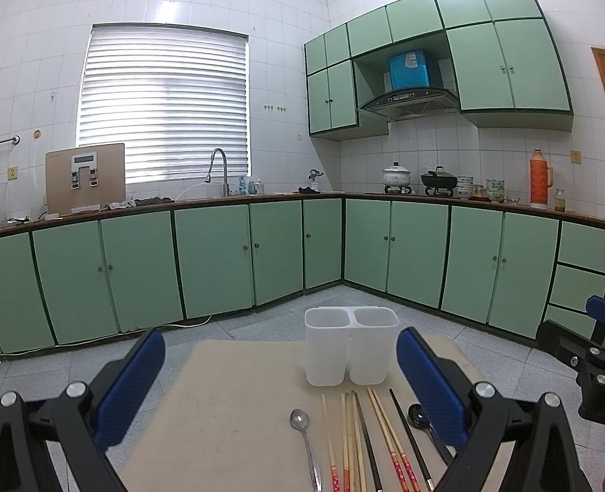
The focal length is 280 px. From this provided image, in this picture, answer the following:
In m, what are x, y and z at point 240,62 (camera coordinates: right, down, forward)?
(-0.525, -1.647, 2.097)

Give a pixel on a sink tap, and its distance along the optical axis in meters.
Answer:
[225, 172], 2.048 meters

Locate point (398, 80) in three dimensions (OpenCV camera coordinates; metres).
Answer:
(0.792, -1.324, 1.897)

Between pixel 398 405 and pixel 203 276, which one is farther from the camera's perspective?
pixel 203 276

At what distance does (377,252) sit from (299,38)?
2.342 meters

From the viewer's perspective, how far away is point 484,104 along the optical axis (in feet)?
4.277

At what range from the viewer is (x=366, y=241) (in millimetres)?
2158

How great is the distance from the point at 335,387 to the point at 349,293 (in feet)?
6.028

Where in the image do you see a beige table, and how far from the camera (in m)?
(224, 446), 0.295 m

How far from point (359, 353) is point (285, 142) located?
7.844 feet

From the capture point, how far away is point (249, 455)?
0.938 ft

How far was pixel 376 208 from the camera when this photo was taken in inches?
80.38

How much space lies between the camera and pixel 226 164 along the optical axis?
2025mm

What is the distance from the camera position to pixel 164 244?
4.803 ft

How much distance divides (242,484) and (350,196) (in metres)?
2.155

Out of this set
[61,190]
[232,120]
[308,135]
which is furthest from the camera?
[308,135]

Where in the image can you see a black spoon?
[424, 424]

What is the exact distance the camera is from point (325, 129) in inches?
96.87

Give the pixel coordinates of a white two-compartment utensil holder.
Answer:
(349, 348)

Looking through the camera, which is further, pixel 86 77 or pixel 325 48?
pixel 325 48

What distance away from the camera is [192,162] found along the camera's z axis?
2.012m

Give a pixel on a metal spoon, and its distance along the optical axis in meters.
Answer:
(307,445), 0.305 meters

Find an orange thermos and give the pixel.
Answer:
[540,178]
